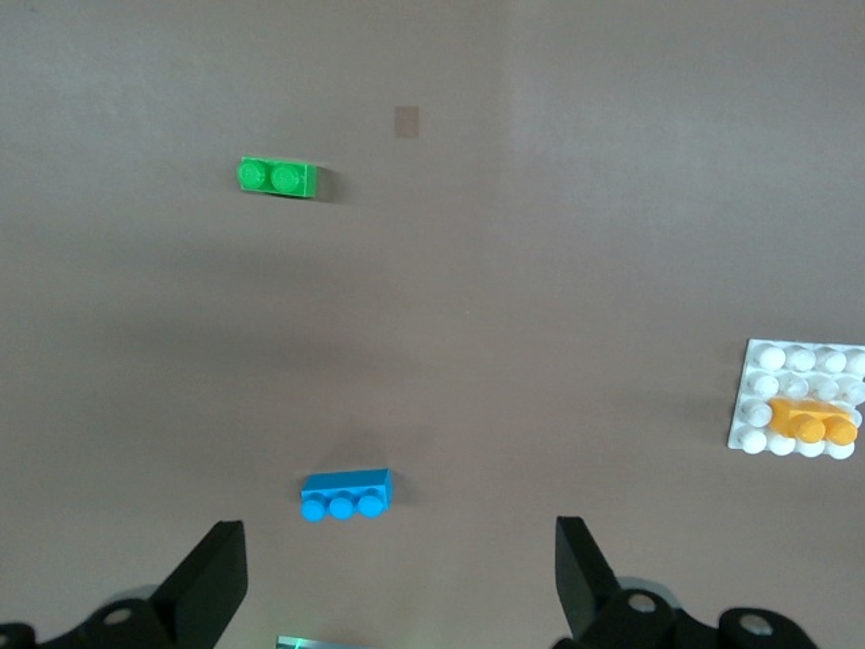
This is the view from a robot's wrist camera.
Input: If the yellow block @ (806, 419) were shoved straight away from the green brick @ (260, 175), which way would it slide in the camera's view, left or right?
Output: Right.
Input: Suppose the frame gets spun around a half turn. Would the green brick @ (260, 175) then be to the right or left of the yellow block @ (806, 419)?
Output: Right.
